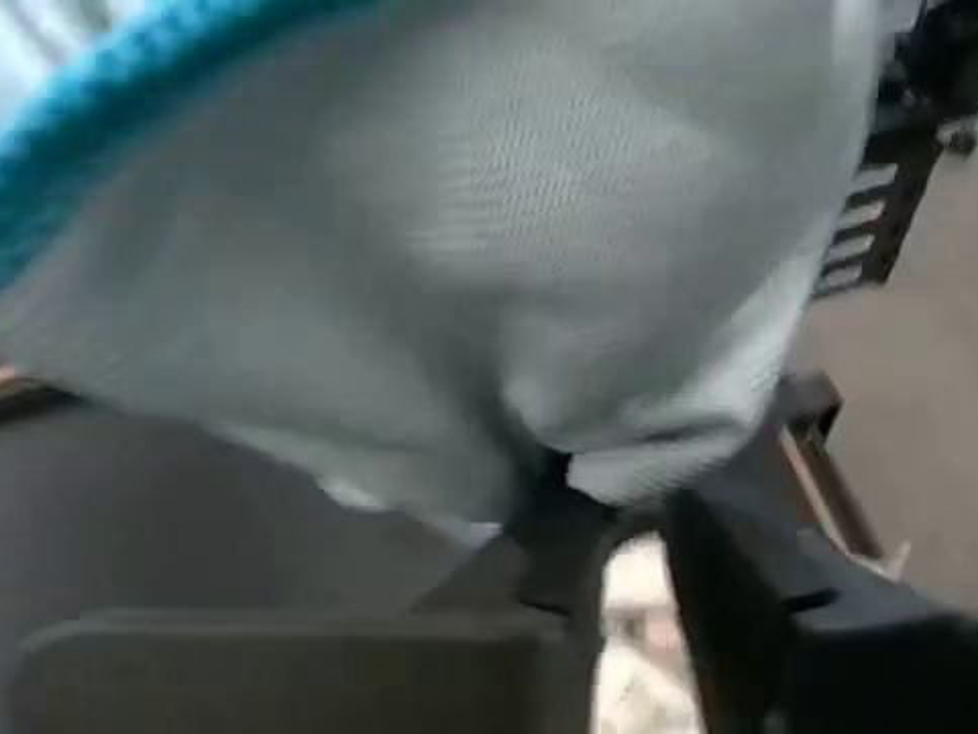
The distance from the camera to the blue cloth @ (426, 243) is 8 cm.
Aligning the claw with the blue cloth @ (426, 243) in the gripper's frame takes 3 cm left and 4 cm up.
